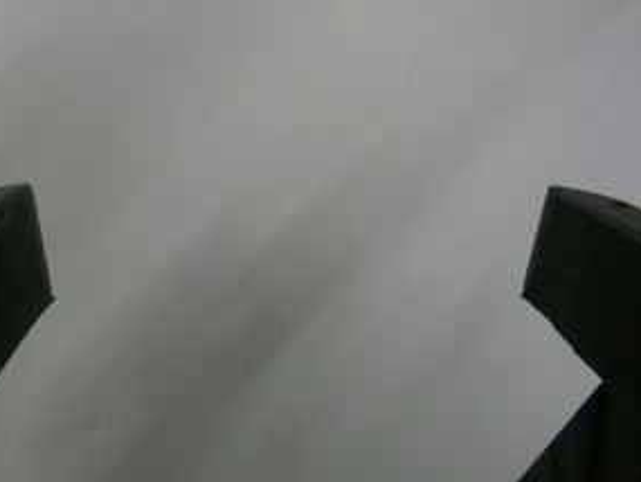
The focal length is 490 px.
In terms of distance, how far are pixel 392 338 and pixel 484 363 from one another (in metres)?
0.032

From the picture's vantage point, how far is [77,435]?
137mm

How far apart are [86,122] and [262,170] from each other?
52mm

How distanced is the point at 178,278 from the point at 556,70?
5.35 inches

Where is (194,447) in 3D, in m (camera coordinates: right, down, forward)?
(-0.038, 0.062, 0.145)

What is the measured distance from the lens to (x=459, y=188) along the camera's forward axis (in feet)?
0.521

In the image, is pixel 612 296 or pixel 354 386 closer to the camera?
pixel 612 296

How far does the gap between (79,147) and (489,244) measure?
12.8cm

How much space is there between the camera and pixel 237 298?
0.145m

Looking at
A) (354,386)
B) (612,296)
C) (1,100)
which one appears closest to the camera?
(612,296)

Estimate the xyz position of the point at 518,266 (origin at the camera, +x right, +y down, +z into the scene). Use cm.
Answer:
(6.3, 0.8, 16.5)

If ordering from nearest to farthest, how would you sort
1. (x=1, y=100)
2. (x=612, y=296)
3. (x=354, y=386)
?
1. (x=612, y=296)
2. (x=1, y=100)
3. (x=354, y=386)

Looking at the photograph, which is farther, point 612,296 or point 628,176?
point 628,176

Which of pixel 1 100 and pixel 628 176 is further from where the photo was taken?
pixel 628 176

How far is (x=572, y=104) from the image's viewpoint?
16.6cm

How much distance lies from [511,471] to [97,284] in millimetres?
145

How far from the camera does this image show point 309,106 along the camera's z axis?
14.6cm

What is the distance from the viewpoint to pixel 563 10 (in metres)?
0.163

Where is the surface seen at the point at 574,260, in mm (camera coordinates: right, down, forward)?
(43, 3, 88)

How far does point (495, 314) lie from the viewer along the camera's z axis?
0.539 feet

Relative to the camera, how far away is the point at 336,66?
14.7cm

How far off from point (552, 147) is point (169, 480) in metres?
0.159

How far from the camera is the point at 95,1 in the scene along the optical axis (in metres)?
0.130
